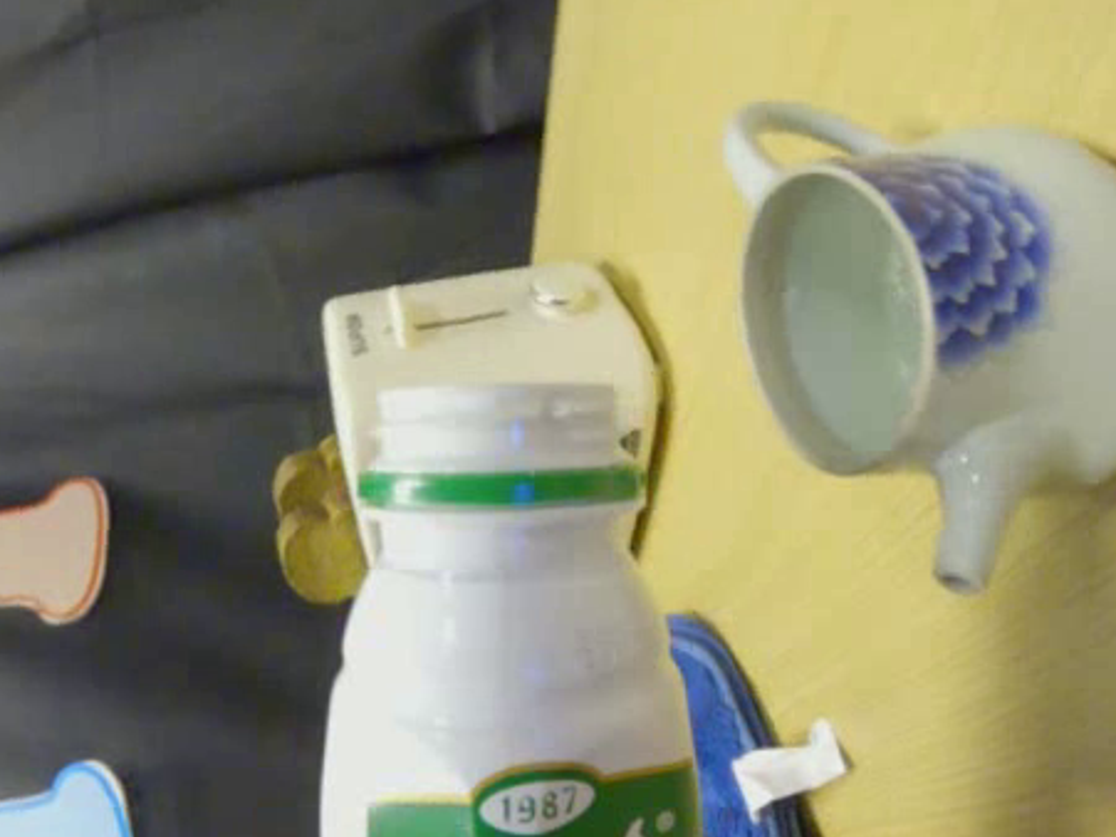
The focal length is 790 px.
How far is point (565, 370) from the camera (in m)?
0.379
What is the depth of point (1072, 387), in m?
0.113
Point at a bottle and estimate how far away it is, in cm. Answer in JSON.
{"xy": [510, 828], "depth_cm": 9.2}
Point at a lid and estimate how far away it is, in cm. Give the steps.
Location: (478, 444)
Opposite edges: (373, 448), (621, 443)
Apparent size = sqrt((621 - 373)^2 + (448 - 443)^2) = 248 px
True size ≈ 3.3 cm
Depth = focal length * true size / apparent size = 790 * 3.3 / 248 = 10.5 cm
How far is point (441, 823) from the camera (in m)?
0.094
